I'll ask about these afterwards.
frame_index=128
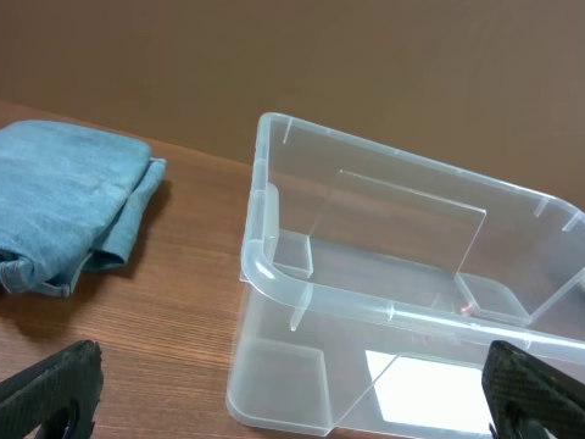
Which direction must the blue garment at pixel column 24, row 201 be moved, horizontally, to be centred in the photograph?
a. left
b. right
b
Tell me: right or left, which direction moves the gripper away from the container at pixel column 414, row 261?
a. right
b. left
b
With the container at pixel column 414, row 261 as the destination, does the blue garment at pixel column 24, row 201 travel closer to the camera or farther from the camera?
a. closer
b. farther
b
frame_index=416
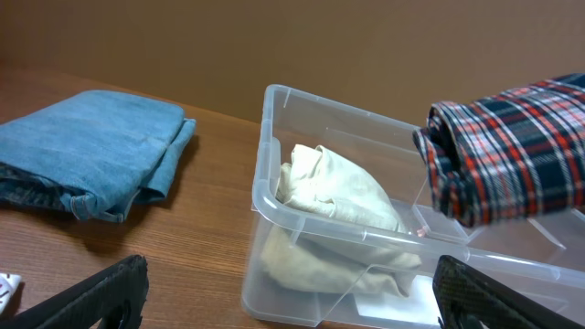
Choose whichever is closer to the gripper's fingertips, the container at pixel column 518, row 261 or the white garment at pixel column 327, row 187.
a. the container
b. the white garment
a
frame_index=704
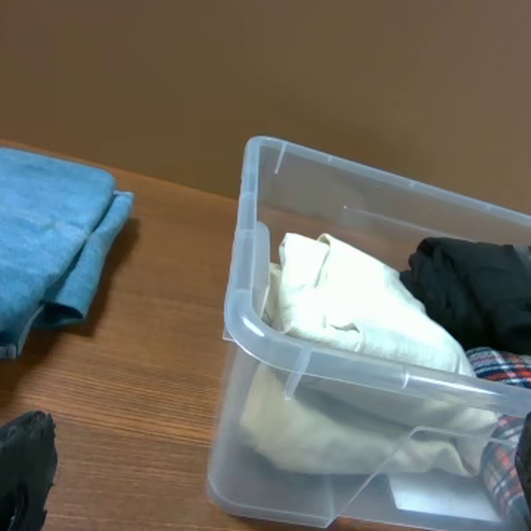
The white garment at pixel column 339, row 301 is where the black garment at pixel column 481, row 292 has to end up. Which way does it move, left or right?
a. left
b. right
a
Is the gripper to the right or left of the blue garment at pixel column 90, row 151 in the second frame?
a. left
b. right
b
